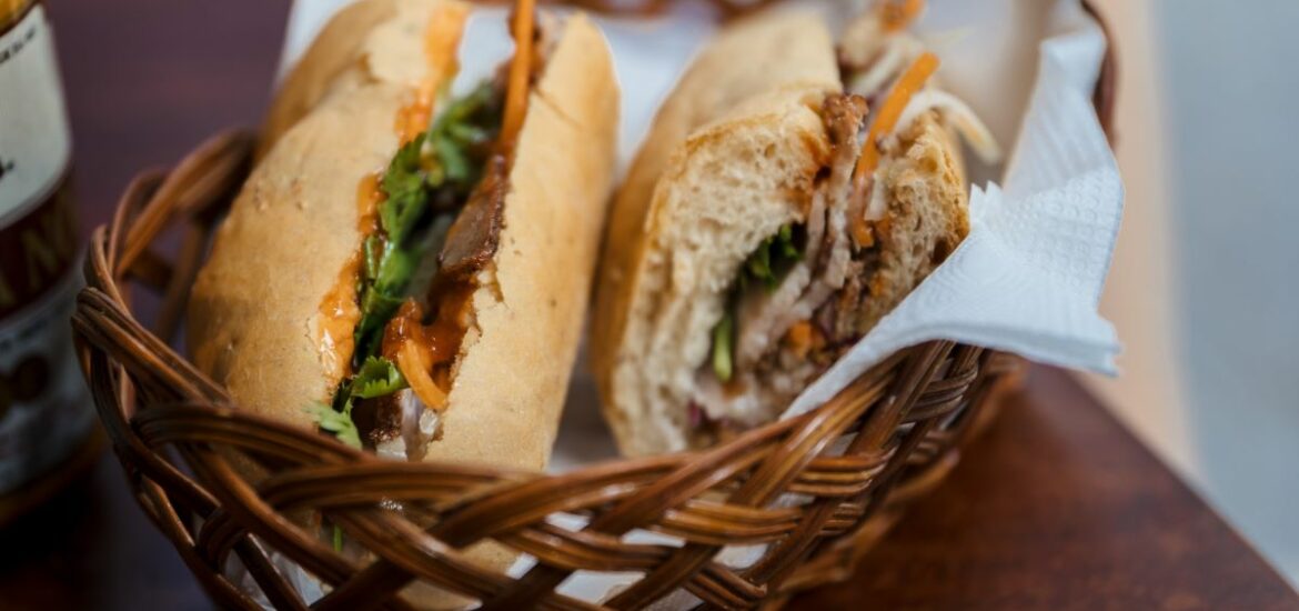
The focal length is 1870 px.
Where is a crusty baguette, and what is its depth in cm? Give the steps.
Location: (540, 264)
Endpoints: (493, 463), (594, 26)
Size in pixels = √((594 - 493)² + (463 - 26)²) = 449 px
Real size ≈ 10.6 cm
Depth = focal length · real size / size in pixels = 1870 · 10.6 / 449 = 44.1 cm
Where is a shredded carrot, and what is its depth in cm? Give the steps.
Location: (879, 131)
Endpoints: (854, 241), (926, 53)
Size in pixels = √((926 - 854)² + (241 - 53)²) = 201 px
Real size ≈ 4.7 cm
Depth = focal length · real size / size in pixels = 1870 · 4.7 / 201 = 43.7 cm
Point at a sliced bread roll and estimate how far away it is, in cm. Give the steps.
Location: (761, 239)
Endpoints: (624, 450), (849, 96)
Size in pixels = √((849 - 624)² + (450 - 96)²) = 419 px
Real size ≈ 10.0 cm
Depth = focal length · real size / size in pixels = 1870 · 10.0 / 419 = 44.6 cm
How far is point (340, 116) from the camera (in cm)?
44.8
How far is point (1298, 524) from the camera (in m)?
0.585
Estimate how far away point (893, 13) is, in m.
0.509
